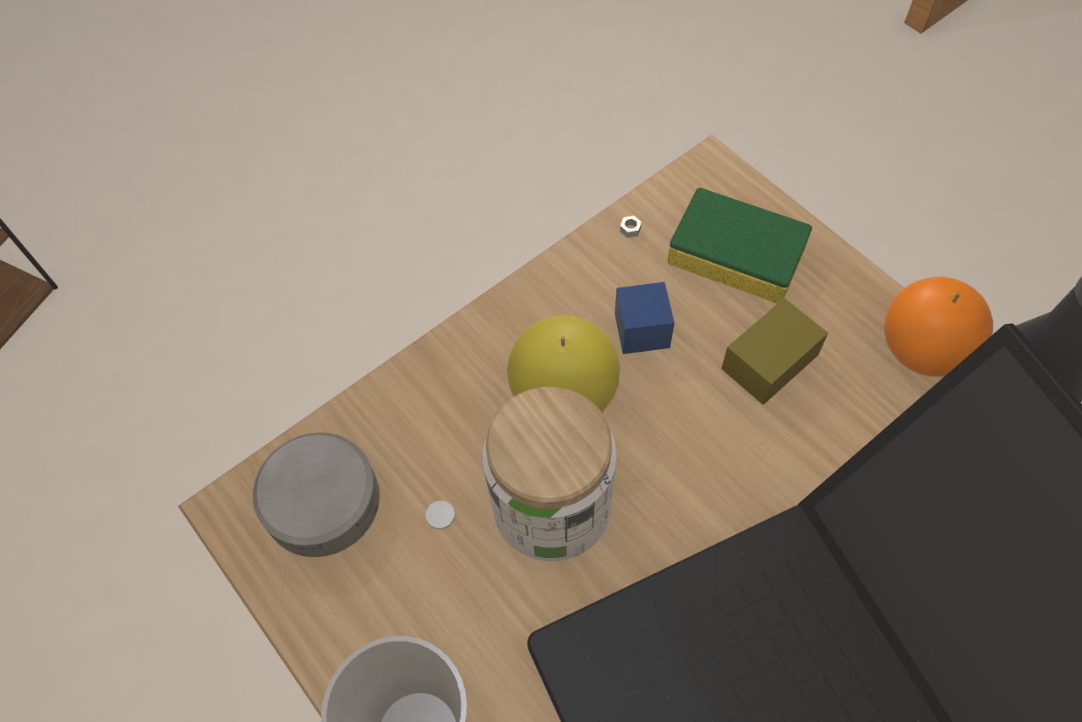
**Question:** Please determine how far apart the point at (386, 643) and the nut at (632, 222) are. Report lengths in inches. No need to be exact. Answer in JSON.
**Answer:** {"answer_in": 16}

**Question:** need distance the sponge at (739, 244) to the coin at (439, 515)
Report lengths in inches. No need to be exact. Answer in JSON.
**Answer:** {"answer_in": 13}

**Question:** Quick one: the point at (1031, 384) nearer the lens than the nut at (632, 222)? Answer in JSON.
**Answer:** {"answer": true}

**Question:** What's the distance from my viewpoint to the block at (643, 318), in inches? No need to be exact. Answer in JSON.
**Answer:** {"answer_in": 28}

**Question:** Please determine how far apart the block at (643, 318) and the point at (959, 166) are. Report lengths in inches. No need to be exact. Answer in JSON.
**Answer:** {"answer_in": 62}

